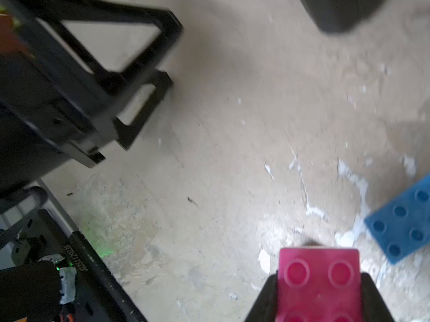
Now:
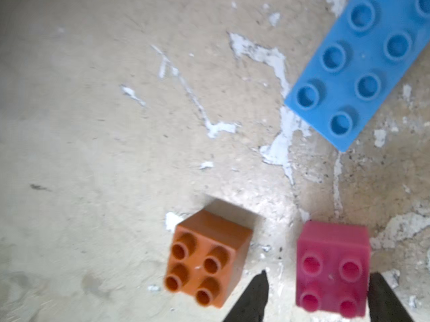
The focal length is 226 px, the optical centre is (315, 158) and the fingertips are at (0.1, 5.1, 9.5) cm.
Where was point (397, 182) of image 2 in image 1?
[422, 295]
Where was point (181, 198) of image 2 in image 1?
[275, 243]
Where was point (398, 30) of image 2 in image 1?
out of view
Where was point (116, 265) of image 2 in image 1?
[216, 269]
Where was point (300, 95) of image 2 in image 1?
[375, 224]
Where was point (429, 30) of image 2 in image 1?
out of view
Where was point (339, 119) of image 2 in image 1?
[394, 247]
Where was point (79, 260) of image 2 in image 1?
[195, 255]
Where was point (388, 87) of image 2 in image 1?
out of view
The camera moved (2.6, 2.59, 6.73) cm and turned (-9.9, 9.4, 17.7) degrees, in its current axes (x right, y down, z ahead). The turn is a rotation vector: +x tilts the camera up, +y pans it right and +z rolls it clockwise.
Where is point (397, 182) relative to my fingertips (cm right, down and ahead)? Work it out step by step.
Same point in image 1: (422, 295)
Lens distortion: small, but non-square pixels can throw off triangulation
Depth: about 10.8 cm
Right of the camera = (x - centre x) * depth / focal length = (397 - 315) * 10.8 / 226 = 3.9 cm
Down from the camera = (y - centre y) * depth / focal length = (182 - 158) * 10.8 / 226 = 1.1 cm
Offset = (right, down, depth) - fingertips = (3.9, 1.1, 10.8) - (0.1, 5.1, 9.5) = (3.8, -4.0, 1.3) cm
Would closing now pinch that exact spot? no
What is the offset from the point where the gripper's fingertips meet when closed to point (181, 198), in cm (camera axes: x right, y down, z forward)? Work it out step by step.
Same point in image 1: (275, 243)
Lens distortion: small
Without the rotation = (275, 243) rotated by (9.9, -9.4, -17.7) degrees = (261, 217)
Shift in x = 261 - 181 = 80 px
Pixels from centre = 261 - 315 = -54 px
Depth = (focal length * move right - pixels from centre * move ahead) / shift = (226 * 2.6 - (-54) * 6.73) / 80 = (587.6 - (-363.42)) / 80 = 951.02 / 80 = 11.9 cm
Right of the camera: about -7.1 cm
Down from the camera: about 1.9 cm
Offset = (right, down, depth) - fingertips = (-7.1, 1.9, 11.9) - (0.1, 5.1, 9.5) = (-7.2, -3.2, 2.4) cm
Would closing now pinch that exact spot? no
